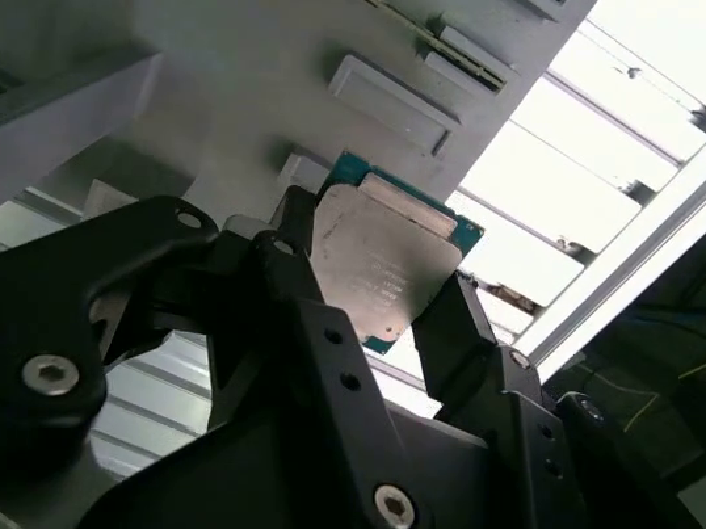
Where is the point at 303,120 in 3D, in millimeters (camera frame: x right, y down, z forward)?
(-22, -64, 232)

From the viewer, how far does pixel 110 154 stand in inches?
9.56

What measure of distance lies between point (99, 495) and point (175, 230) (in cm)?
5.3

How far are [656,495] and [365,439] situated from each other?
0.062 m

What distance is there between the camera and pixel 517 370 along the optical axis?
11.8 centimetres

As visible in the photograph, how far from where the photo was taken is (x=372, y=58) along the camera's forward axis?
8.61 inches

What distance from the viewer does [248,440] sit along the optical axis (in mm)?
73

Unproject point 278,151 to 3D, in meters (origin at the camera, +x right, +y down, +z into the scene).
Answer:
(-0.034, -0.052, 0.240)

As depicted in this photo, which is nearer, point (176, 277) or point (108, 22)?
point (176, 277)

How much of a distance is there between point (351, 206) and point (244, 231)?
3.1cm

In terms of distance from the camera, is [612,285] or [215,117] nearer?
[215,117]

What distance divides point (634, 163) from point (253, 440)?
0.238 metres

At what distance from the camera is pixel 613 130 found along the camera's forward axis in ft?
0.784

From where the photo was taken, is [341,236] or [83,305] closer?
[83,305]

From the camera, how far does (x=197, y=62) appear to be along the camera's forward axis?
22.1cm

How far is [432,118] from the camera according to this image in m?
0.219

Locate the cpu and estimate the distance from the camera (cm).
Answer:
[389,261], 14.8 cm

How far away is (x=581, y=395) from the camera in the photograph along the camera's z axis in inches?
4.65
